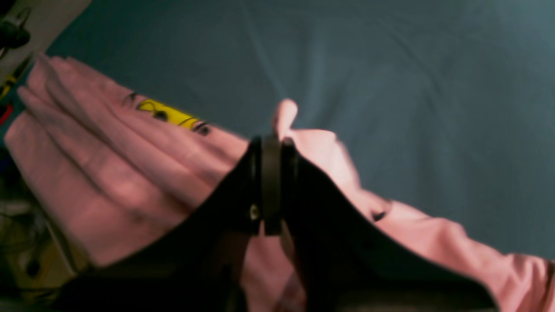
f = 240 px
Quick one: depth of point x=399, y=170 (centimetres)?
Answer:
Point x=399, y=170 sits about 21.7 centimetres away.
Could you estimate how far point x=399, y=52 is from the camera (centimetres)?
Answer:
Its depth is about 25.9 centimetres.
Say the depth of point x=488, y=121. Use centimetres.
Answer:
Estimated at 21.2 centimetres.
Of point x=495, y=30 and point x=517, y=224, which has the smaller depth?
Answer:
Pretty sure it's point x=517, y=224.
